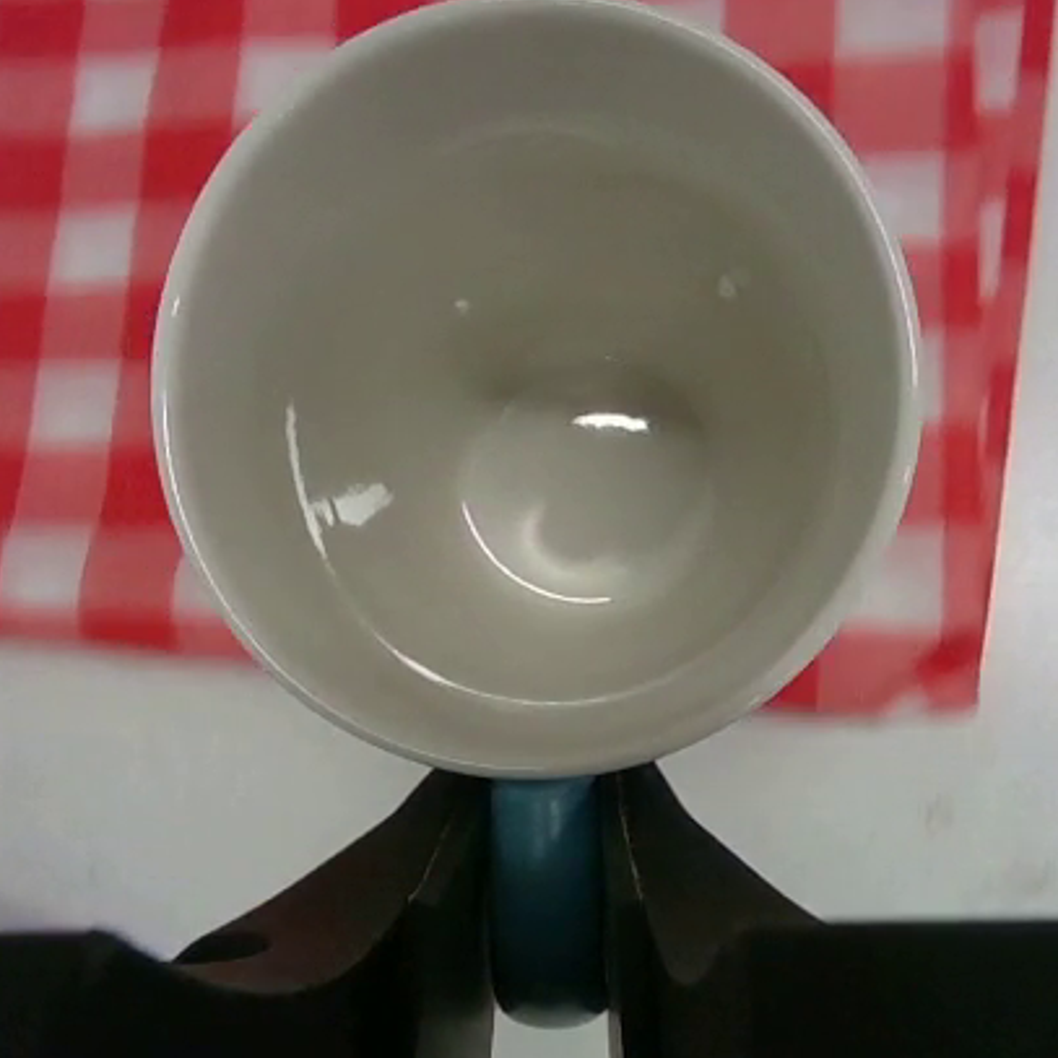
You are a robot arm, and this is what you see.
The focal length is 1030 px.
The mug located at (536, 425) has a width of 8.0 centimetres.
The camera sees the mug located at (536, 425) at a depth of 15.3 centimetres.
